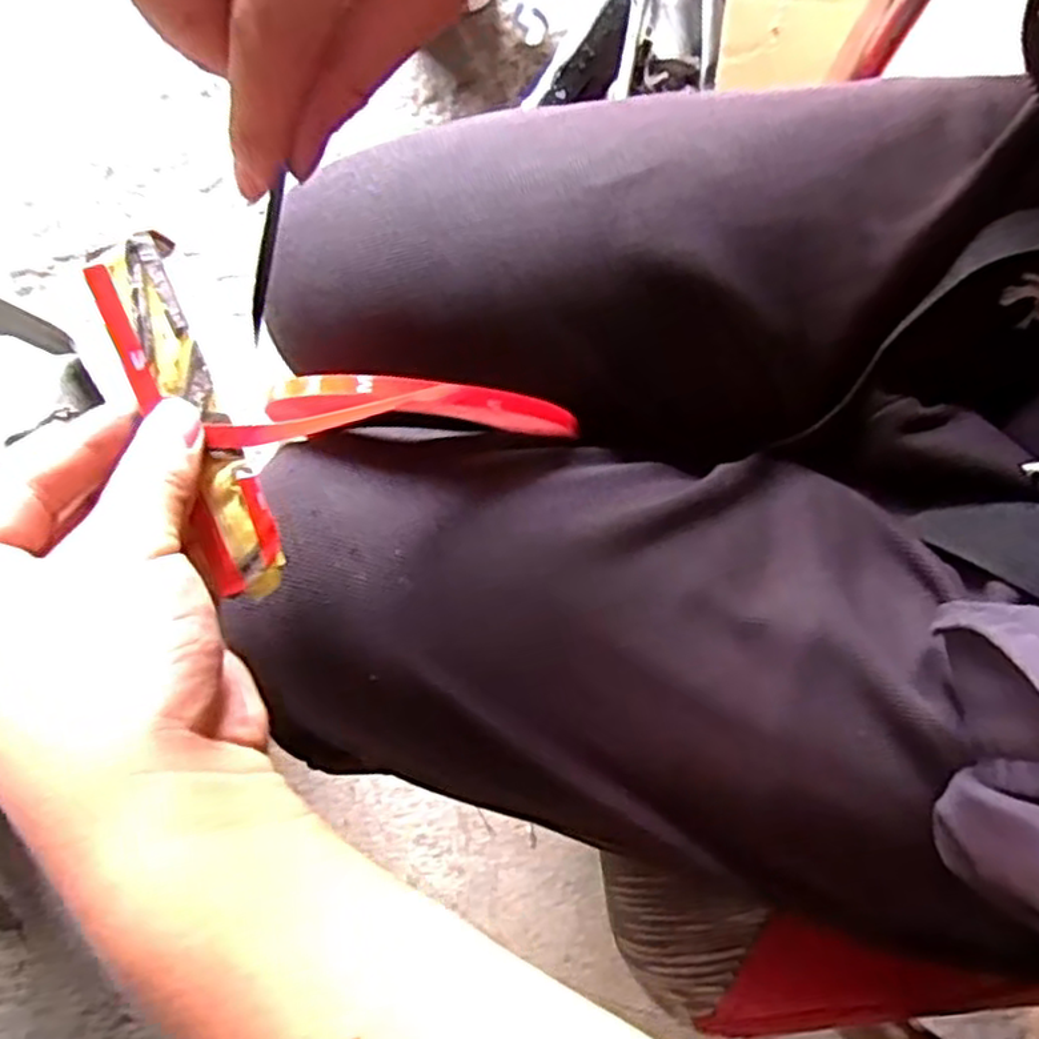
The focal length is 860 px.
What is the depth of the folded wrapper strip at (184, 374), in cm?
27.4
